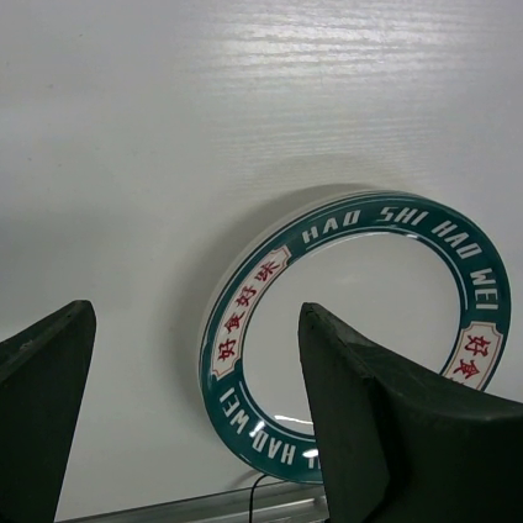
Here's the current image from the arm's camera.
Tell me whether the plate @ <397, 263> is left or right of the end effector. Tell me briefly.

To line up with the plate @ <397, 263>, the gripper must shift right.

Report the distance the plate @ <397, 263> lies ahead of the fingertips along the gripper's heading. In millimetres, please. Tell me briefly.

Along the gripper's pointing direction, the plate @ <397, 263> lies ahead of the fingertips by 99 mm.

